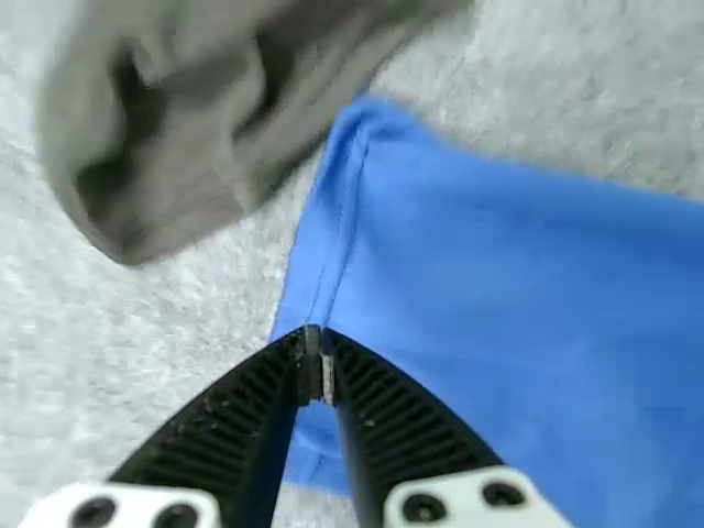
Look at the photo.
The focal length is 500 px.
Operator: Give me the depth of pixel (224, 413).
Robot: Approximately 3.7in.
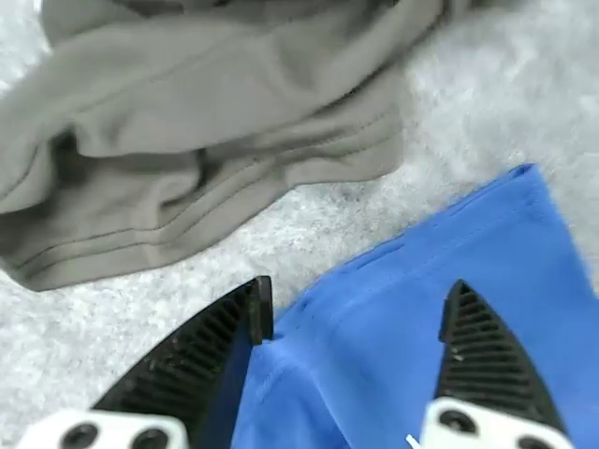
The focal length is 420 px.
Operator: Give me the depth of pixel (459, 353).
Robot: Approximately 3.7in.
